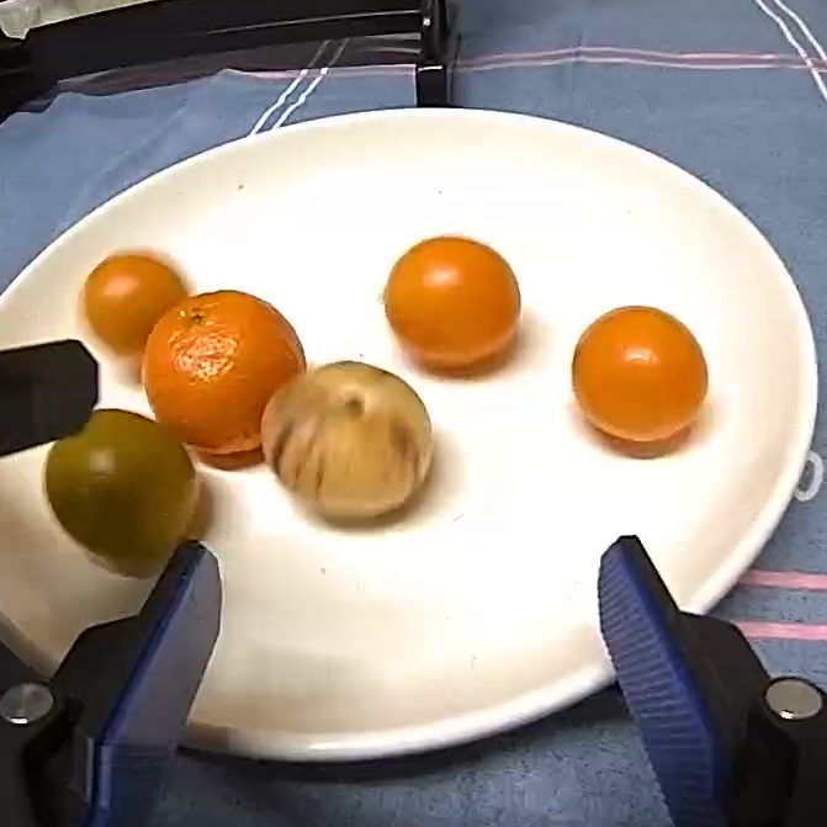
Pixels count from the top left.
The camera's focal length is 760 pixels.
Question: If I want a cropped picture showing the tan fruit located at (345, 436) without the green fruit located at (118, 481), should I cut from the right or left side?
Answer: left

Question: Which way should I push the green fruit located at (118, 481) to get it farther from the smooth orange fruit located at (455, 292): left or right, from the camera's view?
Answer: left

